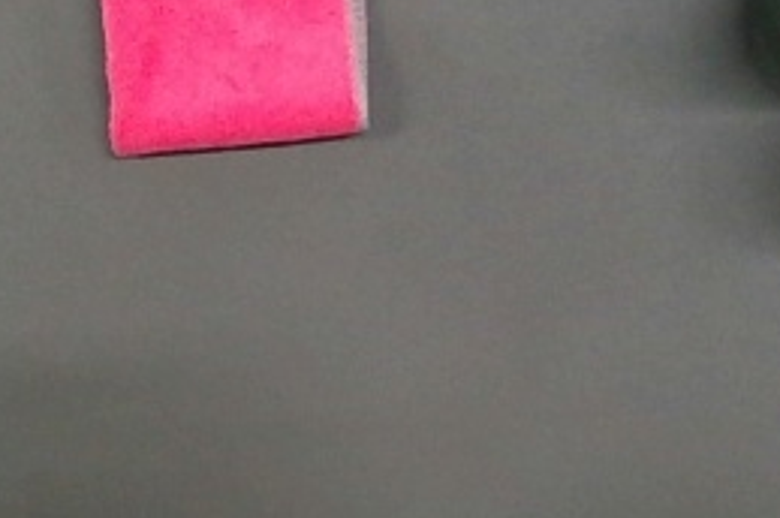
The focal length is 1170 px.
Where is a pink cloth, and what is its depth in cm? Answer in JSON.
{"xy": [233, 16], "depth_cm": 53.6}
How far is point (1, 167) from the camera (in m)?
0.570
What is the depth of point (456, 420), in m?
0.590
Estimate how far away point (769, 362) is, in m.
0.583
